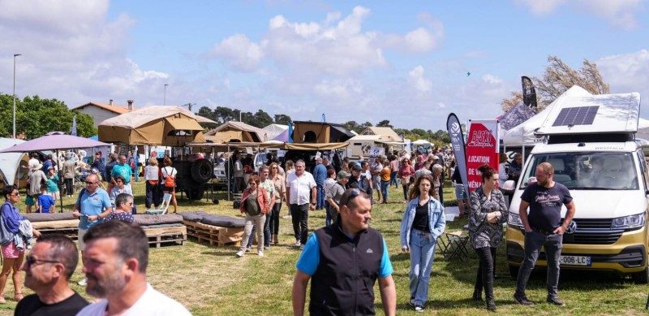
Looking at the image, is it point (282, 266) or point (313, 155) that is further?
point (313, 155)

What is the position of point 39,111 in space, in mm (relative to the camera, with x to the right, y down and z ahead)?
(-29037, -4709, 61969)

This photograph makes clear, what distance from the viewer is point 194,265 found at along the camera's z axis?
35.6 feet

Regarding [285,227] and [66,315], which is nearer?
[66,315]

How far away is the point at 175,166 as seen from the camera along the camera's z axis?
66.6 ft

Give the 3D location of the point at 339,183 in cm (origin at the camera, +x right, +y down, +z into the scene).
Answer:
(28, 48, 1152)

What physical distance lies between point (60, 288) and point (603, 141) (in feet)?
28.9

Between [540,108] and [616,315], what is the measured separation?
24652 mm

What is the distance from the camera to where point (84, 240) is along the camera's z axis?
244 cm

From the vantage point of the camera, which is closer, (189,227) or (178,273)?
(178,273)

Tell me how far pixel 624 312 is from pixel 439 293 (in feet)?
7.58

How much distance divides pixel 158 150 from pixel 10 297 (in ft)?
109

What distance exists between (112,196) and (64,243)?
9.68 metres

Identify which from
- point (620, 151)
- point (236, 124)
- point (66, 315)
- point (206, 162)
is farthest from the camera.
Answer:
point (236, 124)

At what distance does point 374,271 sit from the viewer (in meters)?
3.87

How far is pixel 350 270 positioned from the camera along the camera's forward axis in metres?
3.77

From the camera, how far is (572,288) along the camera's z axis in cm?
847

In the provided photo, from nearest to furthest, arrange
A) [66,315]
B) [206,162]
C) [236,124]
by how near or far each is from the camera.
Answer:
[66,315]
[206,162]
[236,124]

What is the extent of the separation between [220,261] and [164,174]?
686cm

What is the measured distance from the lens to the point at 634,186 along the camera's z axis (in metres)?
8.68

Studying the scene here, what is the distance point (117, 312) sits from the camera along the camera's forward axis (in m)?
2.35

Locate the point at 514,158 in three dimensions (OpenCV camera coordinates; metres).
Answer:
(4.72, 0.00, 15.11)

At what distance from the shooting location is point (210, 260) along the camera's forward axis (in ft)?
37.1
